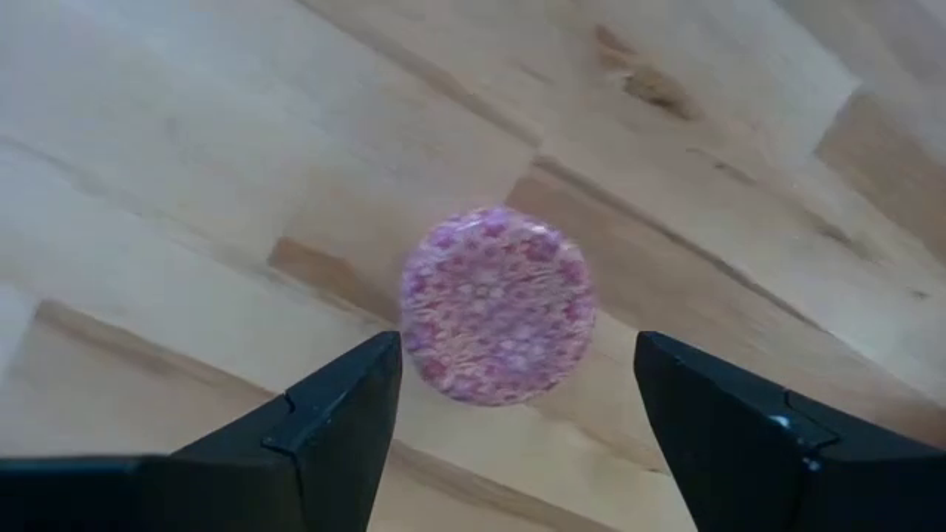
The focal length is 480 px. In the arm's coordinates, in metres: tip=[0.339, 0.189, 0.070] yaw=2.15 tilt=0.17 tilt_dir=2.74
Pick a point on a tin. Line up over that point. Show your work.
Tin: pixel (497, 305)
Spot straight below the gripper: (502, 299)
Gap right in the picture: about -0.001 m
Gap up in the picture: about -0.002 m
Picture right, in the arm's axes = (cos(yaw), sin(yaw)) = (cos(2.15), sin(2.15)) = (-0.547, 0.837)
Picture up, in the arm's axes = (-sin(yaw), cos(yaw)) = (-0.837, -0.547)
Move = gap right * picture right + gap up * picture up = -0.001 * (-0.547, 0.837) + (-0.002) * (-0.837, -0.547) = (0.002, 0.000) m
New position = tip + move = (0.339, 0.189) + (0.002, 0.000) = (0.341, 0.189) m
Length of the move = sqrt(0.002^2 + 0.000^2) = 0.002 m
Already lined up (within 0.02 m)? 0.002 < 0.02, so yes
